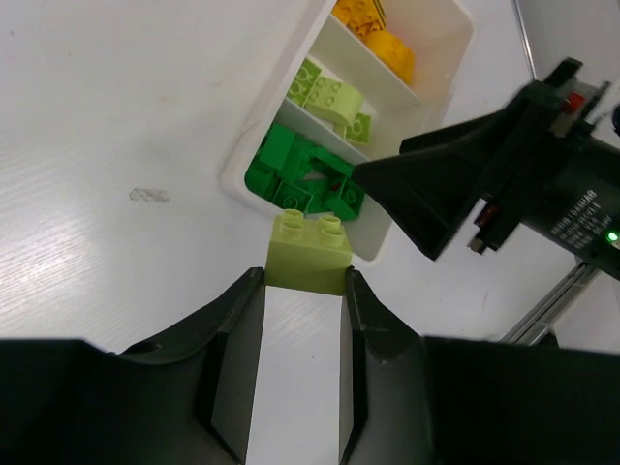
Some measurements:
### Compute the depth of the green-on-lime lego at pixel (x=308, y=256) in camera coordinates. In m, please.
about 0.140 metres

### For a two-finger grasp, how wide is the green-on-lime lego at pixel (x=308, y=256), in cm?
about 3.0 centimetres

